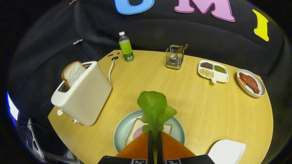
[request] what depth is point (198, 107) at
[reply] In this image, the depth of point (198, 107) is roughly 29.9 cm.
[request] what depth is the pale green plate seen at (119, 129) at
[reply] In this image, the depth of the pale green plate seen at (119, 129) is roughly 25.4 cm.
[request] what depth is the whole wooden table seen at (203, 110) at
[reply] In this image, the depth of the whole wooden table seen at (203, 110) is roughly 28.6 cm.
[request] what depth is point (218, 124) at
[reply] In this image, the depth of point (218, 124) is roughly 23.1 cm.
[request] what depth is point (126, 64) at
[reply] In this image, the depth of point (126, 64) is roughly 60.1 cm.
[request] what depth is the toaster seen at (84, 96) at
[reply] In this image, the depth of the toaster seen at (84, 96) is roughly 27.1 cm.
